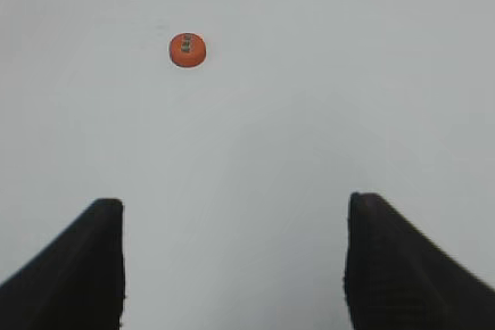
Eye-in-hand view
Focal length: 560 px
[request] Along the gripper's pointing direction, would the orange cap @ (188,51) lie beyond a 0.68 m advance? Answer yes or no.
[reply] no
[request] For alignment with the orange cap @ (188,51), what lateral step should the arm take?
[reply] left: 0.031 m
